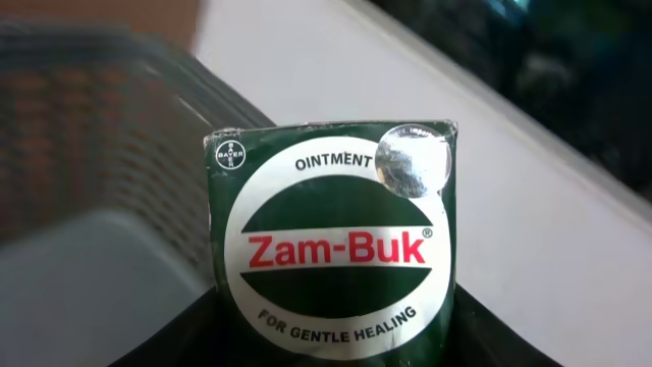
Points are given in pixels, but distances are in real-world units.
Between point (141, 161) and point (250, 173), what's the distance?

40.3 centimeters

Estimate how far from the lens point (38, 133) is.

30.5 centimeters

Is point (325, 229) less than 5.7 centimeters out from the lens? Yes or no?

no

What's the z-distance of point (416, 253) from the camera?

7.2 centimeters

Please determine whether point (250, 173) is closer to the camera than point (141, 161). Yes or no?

yes

